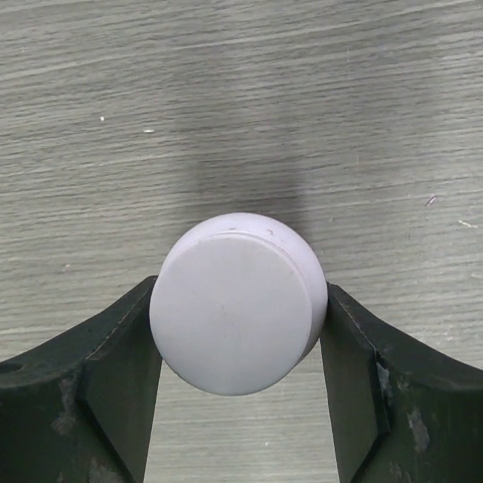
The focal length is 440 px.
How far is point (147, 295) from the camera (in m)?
0.130
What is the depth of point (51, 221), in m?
0.204
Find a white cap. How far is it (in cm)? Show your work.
Position in the image: (239, 291)
Opposite edges: (171, 368), (301, 238)
Size in the image = √((301 - 171)² + (368 - 238)²) = 184 px
True size ≈ 5.0 cm
Distance from the camera = focal length · true size / size in the image = 440 · 5.0 / 184 = 12.0 cm
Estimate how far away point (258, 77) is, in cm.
18.4
